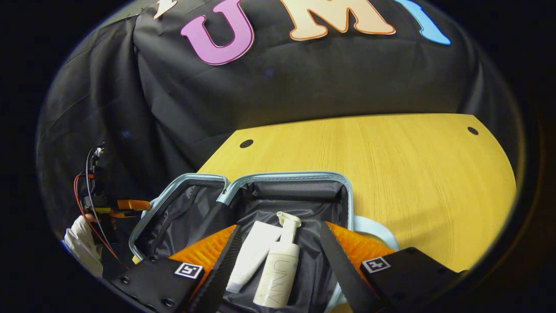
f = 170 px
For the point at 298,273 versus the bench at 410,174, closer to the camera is the point at 298,273.
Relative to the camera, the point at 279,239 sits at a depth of 238 mm.
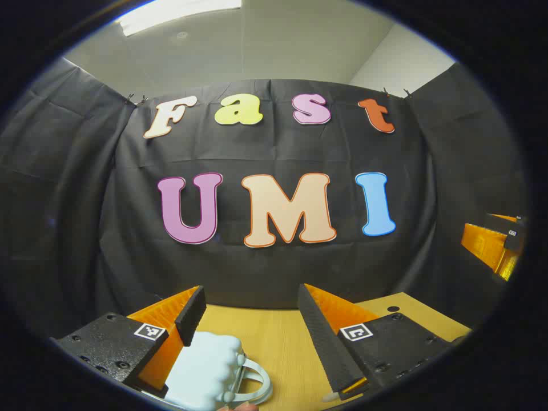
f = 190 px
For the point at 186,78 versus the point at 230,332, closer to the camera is the point at 230,332.
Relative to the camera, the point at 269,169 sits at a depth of 687 mm.
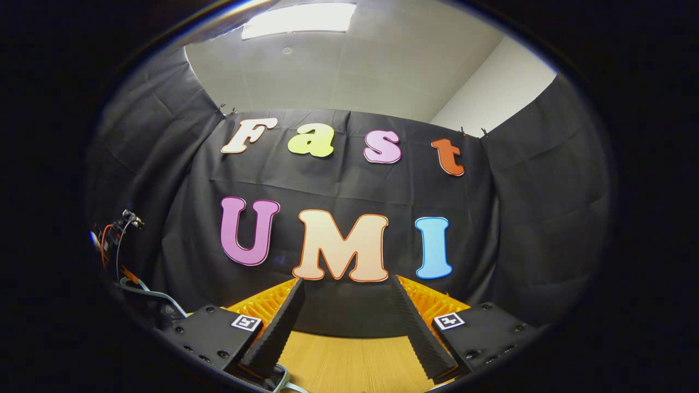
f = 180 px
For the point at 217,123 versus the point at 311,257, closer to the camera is the point at 311,257.
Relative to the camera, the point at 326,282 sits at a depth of 585 mm.
